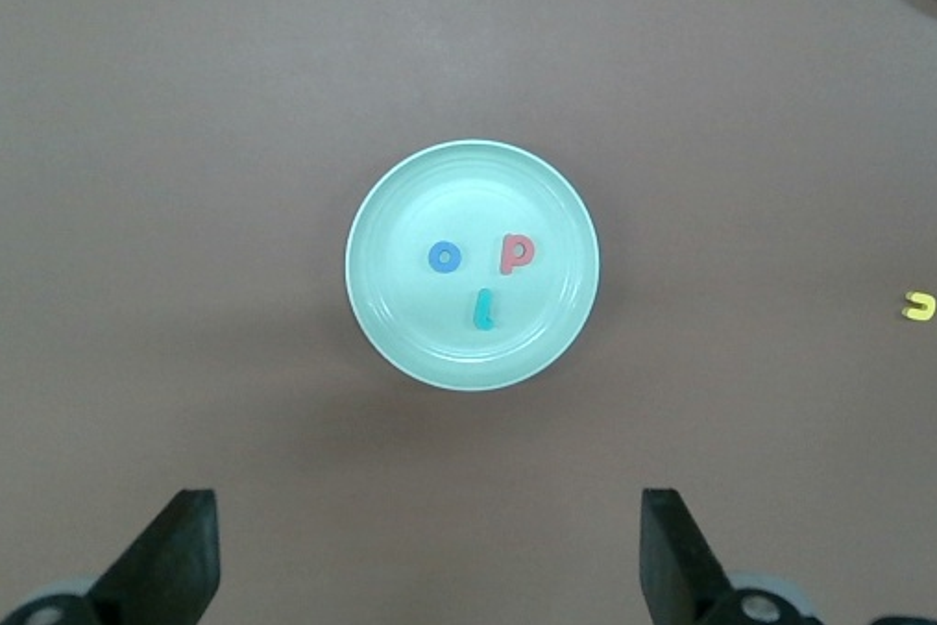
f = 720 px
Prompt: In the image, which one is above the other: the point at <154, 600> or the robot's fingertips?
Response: the robot's fingertips

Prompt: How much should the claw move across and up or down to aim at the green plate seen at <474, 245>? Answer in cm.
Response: right: 0.7 centimeters, up: 1.7 centimeters

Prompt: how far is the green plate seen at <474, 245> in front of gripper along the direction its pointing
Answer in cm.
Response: 41.6 centimeters

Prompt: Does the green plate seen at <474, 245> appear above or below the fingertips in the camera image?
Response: above

